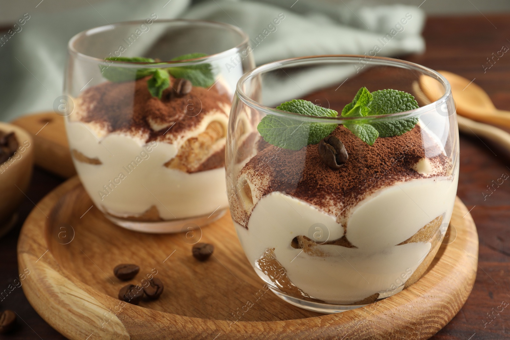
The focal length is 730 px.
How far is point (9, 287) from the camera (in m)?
0.31
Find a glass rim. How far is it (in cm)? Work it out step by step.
Pixel: (342, 57)
Opposite edges: (236, 86), (451, 88)
Size in pixels = √((451 - 236)² + (88 - 86)²) = 215 px
Real size ≈ 7.8 cm
Depth = focal length · real size / size in pixels = 730 · 7.8 / 215 = 26.5 cm
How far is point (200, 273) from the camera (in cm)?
31.6
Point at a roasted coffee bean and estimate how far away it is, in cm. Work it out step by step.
Pixel: (332, 152)
Opposite edges: (325, 137), (340, 166)
Size in pixels = √((340 - 325)² + (166 - 137)²) = 33 px
Real size ≈ 1.1 cm
Depth = focal length · real size / size in pixels = 730 · 1.1 / 33 = 24.3 cm
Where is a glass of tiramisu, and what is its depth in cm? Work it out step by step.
Pixel: (340, 176)
Opposite edges: (336, 310), (344, 55)
Size in pixels = √((344 - 336)² + (310 - 55)²) = 255 px
Real size ≈ 8.8 cm
Depth = focal length · real size / size in pixels = 730 · 8.8 / 255 = 25.2 cm
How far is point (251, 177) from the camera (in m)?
0.26
